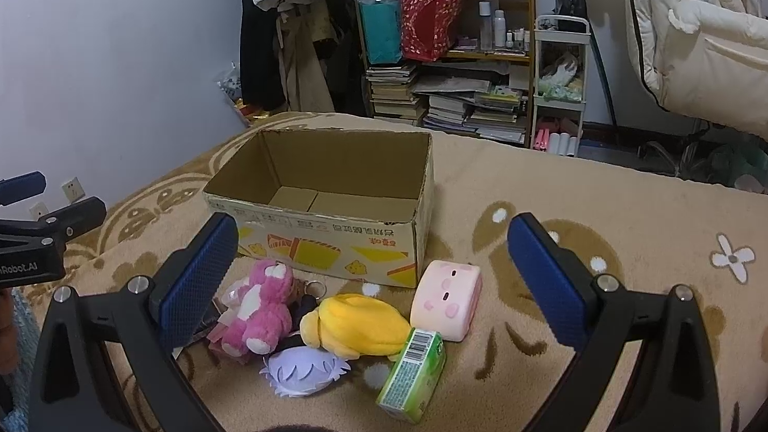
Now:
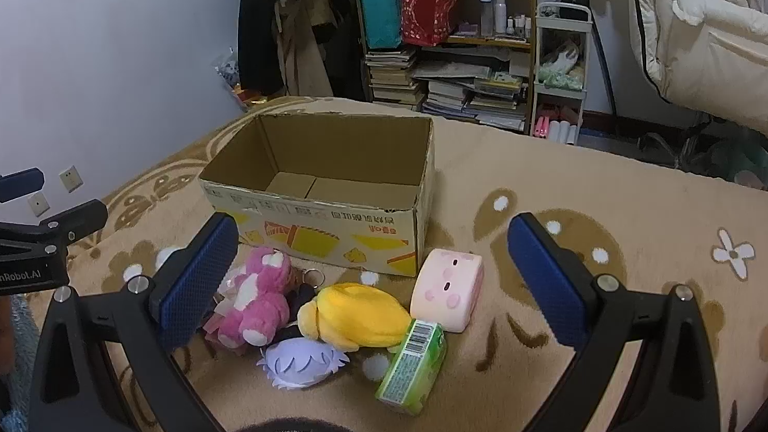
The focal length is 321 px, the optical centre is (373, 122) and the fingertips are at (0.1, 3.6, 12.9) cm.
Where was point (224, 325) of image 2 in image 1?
[228, 334]
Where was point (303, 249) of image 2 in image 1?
[306, 262]
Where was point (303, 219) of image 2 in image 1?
[305, 232]
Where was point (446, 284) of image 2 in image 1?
[445, 294]
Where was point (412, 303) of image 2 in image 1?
[412, 313]
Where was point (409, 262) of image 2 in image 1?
[409, 273]
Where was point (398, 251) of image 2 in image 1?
[398, 262]
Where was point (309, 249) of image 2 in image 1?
[311, 261]
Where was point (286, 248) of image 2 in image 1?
[288, 260]
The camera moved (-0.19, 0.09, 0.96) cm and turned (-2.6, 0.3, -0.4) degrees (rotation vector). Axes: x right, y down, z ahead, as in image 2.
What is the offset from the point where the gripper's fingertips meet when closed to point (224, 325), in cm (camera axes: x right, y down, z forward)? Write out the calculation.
Same point in image 1: (228, 334)
Lens distortion: too large to triangulate
Depth ~ 22.0 cm
Right of the camera ~ -13.2 cm
Down from the camera ~ 18.0 cm
From the fingertips = (right, down, depth) - fingertips = (-13.2, 18.0, 22.0) - (0.1, 3.6, 12.9) = (-13.3, 14.4, 9.1) cm
Between the fingers? no
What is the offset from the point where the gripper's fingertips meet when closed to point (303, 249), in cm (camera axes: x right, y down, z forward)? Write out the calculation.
Same point in image 1: (306, 262)
Lens distortion: small
With the camera's turn undone = (306, 262) rotated by (2.6, -0.3, 0.4) degrees = (305, 245)
Shift in y = 245 - 249 = -4 px, too small to triangulate
Depth ~ 33.1 cm
Right of the camera ~ -7.7 cm
Down from the camera ~ 14.1 cm
From the fingertips = (right, down, depth) - fingertips = (-7.7, 14.1, 33.1) - (0.1, 3.6, 12.9) = (-7.8, 10.5, 20.2) cm
Between the fingers? no
